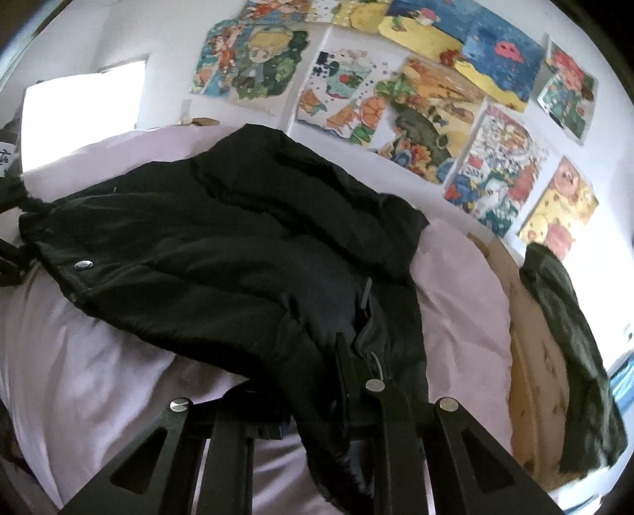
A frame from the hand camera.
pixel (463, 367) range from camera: 27.2 centimeters
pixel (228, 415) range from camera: 6.3 centimeters
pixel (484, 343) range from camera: 30.5 centimeters
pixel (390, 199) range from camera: 53.2 centimeters
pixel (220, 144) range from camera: 44.4 centimeters
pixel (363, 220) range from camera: 42.9 centimeters
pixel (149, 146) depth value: 37.6 centimeters
